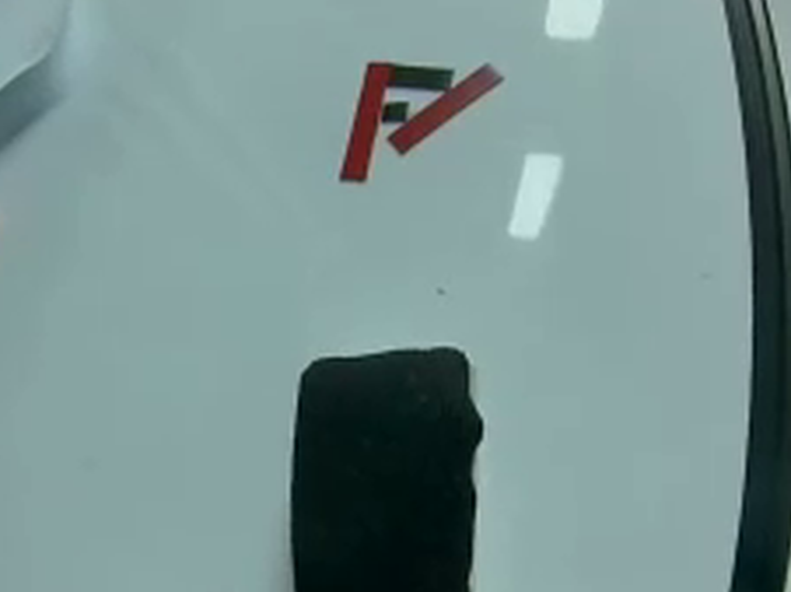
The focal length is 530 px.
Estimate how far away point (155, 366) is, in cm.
20.9
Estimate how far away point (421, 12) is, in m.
0.213
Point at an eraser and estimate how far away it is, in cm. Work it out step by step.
Position in the image: (386, 537)
Edges: (292, 537), (474, 537)
Size in the image = 474 - 292 = 182 px
Physical size ≈ 5.6 cm
Distance = focal length · physical size / size in the image = 530 · 5.6 / 182 = 16.3 cm
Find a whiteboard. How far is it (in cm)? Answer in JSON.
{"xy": [152, 225], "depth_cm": 22.2}
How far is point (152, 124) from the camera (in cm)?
23.3
